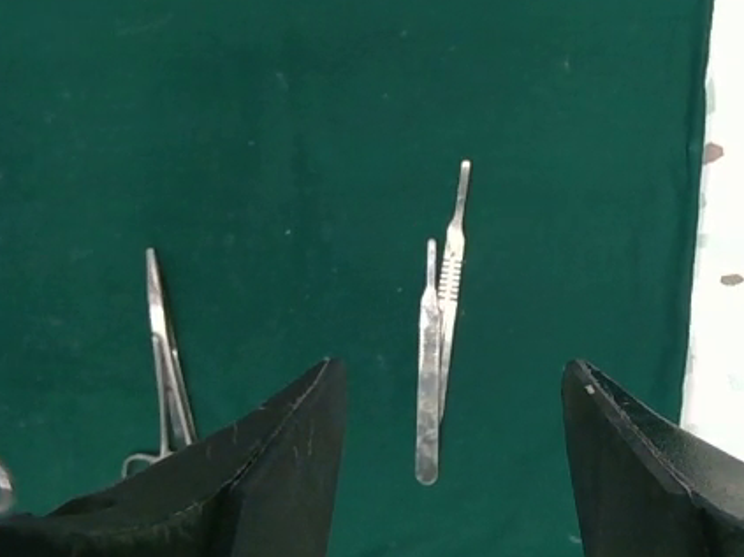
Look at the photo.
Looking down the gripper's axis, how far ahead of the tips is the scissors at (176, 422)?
about 9.6 cm
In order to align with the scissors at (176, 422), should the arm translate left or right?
left
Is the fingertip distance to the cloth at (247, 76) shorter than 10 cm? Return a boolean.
false
